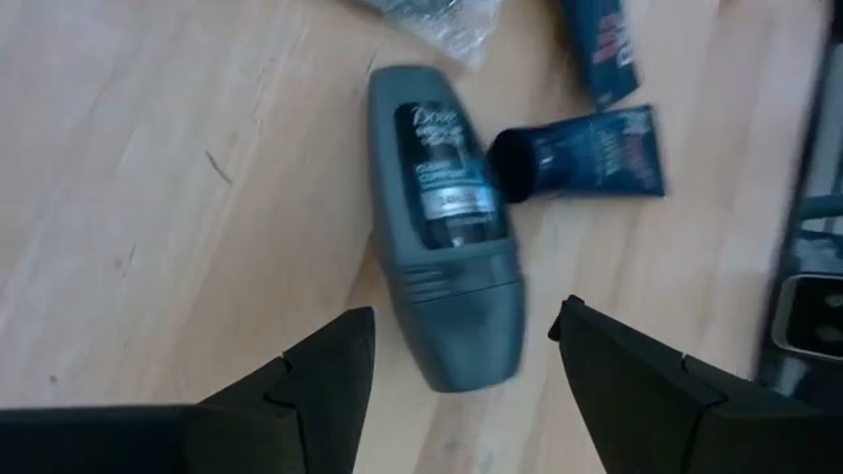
Q: Which direction, right or left, is a sideways-moving arm going if it passes over the navy sachets at (586, 152) before the grey bottle at (441, 224)?
A: left
Q: If the photo is revealed on screen with an upward wipe, which of the grey bottle at (441, 224) or the navy sachets at (586, 152) shows up first?
A: the grey bottle
Q: As a shutter curtain closes across the frame starting from the left, which is hidden last, the navy sachets at (586, 152) or the grey bottle at (441, 224)?
A: the navy sachets
